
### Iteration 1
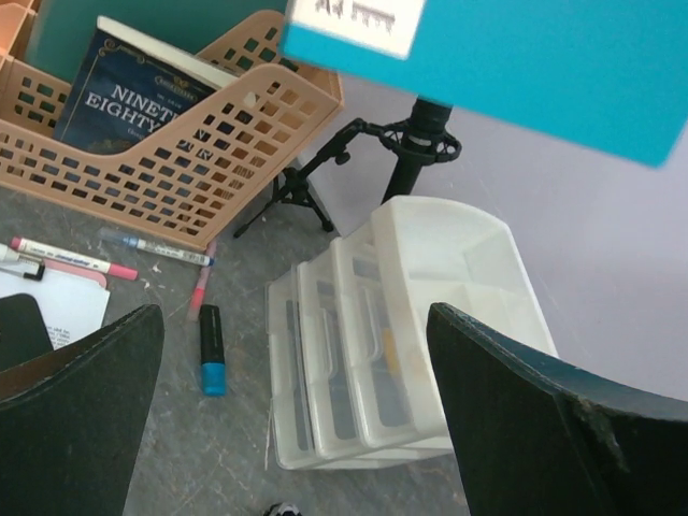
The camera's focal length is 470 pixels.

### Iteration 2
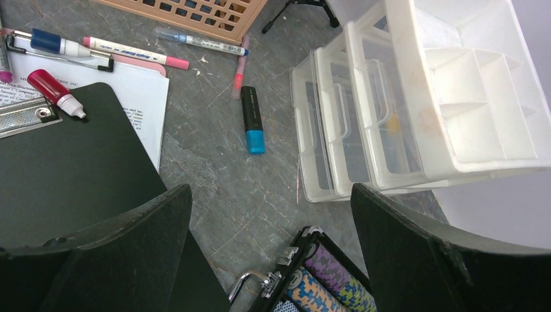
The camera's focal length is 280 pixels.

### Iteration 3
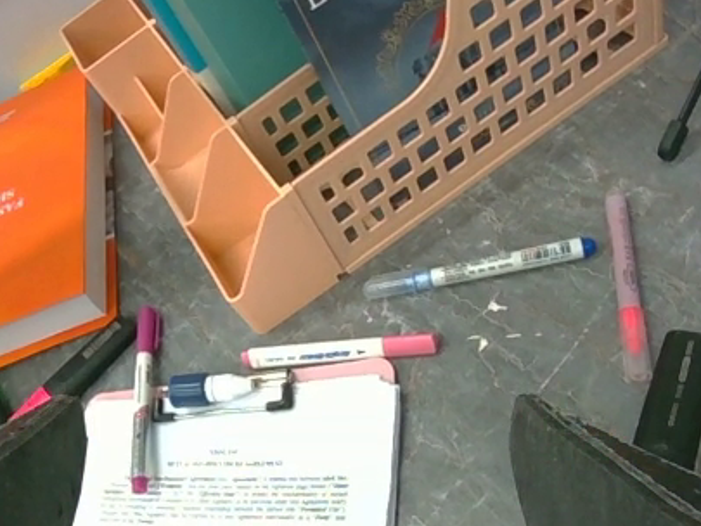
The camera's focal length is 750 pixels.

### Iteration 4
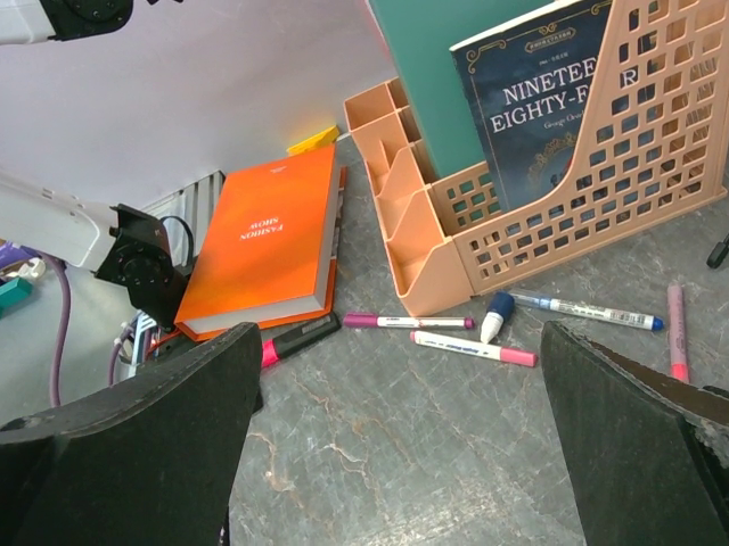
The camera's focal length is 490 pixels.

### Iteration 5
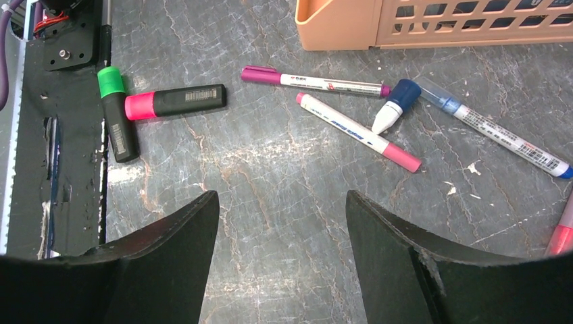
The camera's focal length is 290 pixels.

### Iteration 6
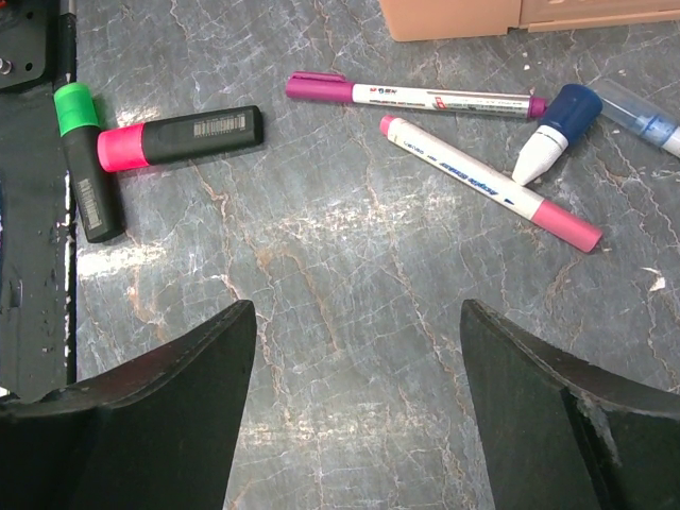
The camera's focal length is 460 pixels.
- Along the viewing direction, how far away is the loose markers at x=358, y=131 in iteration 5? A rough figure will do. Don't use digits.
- Two hundred fifty-four millimetres
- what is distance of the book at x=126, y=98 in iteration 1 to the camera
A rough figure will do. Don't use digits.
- Three hundred eighty-nine millimetres
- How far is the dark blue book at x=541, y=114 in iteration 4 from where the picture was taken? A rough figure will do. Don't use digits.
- Four hundred six millimetres
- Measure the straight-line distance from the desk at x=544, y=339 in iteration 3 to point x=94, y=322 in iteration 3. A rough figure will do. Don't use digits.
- Three hundred thirteen millimetres
